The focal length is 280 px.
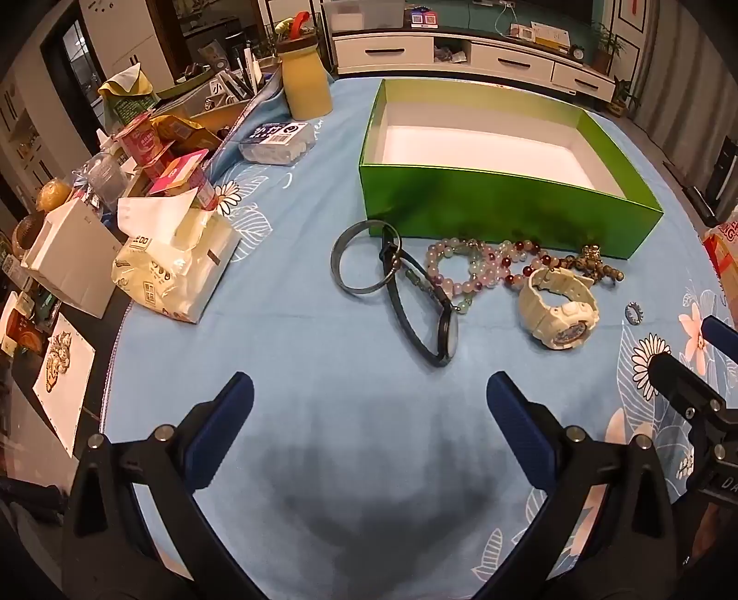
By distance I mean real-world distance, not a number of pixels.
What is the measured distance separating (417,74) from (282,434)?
196.1 centimetres

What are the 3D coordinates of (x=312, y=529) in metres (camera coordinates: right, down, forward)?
(-0.035, 0.147, 0.128)

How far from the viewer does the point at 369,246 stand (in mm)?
232

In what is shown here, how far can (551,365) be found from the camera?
0.166 meters

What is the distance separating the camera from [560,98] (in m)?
1.319

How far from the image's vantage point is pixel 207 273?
0.687ft

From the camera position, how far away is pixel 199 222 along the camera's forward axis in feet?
0.655

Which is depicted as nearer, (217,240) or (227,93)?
(217,240)

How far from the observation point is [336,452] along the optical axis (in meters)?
0.155

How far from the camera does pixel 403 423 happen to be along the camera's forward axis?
16.1cm

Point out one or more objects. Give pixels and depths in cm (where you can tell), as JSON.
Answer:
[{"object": "tissue pack", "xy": [175, 273], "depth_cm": 18.3}, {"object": "dark metal bangle", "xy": [358, 261]}]

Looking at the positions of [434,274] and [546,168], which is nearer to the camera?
[434,274]

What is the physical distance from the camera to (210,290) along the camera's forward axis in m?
0.217

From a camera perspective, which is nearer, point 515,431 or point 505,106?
point 515,431

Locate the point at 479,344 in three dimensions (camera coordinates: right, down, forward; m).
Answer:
(0.075, 0.035, 0.181)

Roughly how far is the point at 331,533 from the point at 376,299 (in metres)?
0.166

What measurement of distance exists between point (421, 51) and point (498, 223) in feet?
5.718

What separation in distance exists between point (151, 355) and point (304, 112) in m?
0.384
